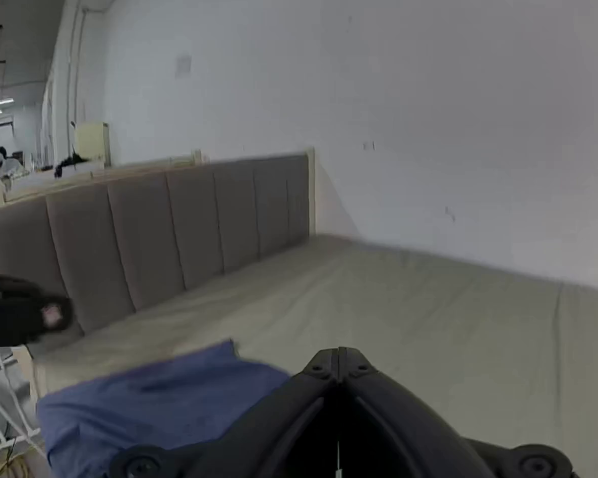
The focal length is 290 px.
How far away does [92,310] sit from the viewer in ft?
1.95

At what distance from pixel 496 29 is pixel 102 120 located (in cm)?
430.1

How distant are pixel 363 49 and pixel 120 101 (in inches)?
117.44

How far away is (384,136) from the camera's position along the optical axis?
99.7cm

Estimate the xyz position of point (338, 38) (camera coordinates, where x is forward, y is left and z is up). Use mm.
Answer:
(983, -139, 829)

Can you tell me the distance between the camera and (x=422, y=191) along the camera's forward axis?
964 millimetres

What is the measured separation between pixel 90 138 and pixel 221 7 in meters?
2.64

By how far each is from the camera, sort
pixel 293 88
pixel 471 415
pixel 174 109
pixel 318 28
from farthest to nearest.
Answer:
1. pixel 174 109
2. pixel 293 88
3. pixel 318 28
4. pixel 471 415

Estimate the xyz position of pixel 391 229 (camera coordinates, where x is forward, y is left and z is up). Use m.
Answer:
(1.090, -0.363, 0.036)

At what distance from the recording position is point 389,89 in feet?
3.05

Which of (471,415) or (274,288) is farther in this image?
(274,288)

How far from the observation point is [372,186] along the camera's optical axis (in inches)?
42.84

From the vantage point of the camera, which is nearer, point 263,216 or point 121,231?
point 121,231

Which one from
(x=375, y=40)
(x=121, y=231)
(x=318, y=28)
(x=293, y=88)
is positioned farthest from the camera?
(x=293, y=88)

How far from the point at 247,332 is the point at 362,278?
0.40 metres

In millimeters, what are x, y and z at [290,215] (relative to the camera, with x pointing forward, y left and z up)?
(1152, 34, 93)

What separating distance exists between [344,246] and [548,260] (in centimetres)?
77.2

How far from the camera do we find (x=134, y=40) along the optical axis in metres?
2.20

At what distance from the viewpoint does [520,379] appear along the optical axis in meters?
0.39

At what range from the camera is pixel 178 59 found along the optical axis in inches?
68.11

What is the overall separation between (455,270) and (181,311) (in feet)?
2.76

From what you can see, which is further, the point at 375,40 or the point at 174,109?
the point at 174,109

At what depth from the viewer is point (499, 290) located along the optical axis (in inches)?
27.49
